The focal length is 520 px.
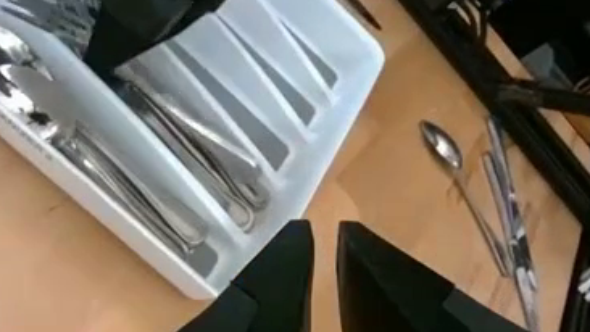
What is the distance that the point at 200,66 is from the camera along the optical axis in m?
0.407

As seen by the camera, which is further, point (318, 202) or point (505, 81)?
point (505, 81)

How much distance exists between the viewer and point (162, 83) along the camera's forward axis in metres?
0.356

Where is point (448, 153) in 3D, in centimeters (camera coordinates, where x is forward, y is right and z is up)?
(56.4, 16.2, 1.3)

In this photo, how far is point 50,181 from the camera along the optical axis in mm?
304

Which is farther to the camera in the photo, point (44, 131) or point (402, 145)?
point (402, 145)

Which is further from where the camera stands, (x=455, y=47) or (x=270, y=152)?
(x=455, y=47)

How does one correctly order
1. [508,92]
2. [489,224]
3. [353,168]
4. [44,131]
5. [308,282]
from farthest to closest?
[508,92] → [489,224] → [353,168] → [44,131] → [308,282]

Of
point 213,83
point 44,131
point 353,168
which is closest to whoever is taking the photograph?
point 44,131

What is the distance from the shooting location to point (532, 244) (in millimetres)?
595

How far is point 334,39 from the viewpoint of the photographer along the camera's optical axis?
1.612 feet

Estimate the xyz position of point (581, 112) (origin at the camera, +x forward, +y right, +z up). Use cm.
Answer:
(60.8, 32.3, 6.1)

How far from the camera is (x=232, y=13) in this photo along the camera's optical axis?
44.4 centimetres

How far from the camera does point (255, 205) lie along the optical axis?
371mm

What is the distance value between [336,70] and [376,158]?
9.4cm

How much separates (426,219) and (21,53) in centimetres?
37.1

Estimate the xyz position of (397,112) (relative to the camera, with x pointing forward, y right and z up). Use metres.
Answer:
(0.549, 0.105, 0.056)

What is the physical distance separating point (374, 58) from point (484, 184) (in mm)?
206

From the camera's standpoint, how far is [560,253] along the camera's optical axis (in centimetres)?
62.0

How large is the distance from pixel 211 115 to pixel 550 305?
0.421 metres

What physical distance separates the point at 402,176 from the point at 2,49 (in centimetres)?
35.9

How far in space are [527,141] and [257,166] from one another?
429mm

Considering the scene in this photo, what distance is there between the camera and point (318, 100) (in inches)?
18.33
